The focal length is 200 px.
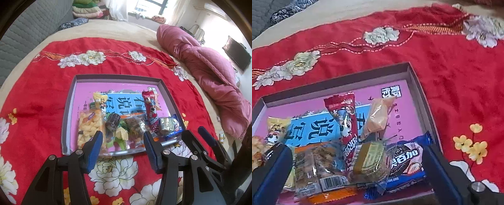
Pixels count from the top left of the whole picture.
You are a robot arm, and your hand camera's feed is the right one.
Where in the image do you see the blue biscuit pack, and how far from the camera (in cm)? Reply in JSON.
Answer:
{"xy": [403, 164], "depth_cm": 18.6}

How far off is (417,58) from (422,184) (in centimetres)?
26.4

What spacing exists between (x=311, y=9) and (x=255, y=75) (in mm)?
743

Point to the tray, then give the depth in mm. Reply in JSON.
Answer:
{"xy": [335, 80], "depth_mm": 339}

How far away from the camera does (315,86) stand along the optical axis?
13.54 inches

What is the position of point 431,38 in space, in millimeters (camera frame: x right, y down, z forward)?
(122, -141, 413)

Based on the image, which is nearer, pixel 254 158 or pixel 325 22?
pixel 254 158

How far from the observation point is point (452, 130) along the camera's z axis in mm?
231

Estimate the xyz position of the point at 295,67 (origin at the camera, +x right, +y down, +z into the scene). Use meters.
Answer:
(-0.210, -0.088, 0.469)

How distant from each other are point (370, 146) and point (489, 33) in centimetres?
40.3

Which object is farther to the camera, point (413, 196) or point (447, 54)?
point (447, 54)

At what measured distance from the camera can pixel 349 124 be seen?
0.219 m

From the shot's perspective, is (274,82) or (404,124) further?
(274,82)

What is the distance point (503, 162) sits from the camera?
18.0cm

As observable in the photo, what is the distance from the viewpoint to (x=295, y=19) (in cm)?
96.8

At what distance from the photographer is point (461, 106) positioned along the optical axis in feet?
0.835

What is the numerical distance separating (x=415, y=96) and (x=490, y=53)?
20.6 cm

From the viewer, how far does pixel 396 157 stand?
7.71 inches

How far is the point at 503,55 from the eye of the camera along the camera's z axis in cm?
34.0
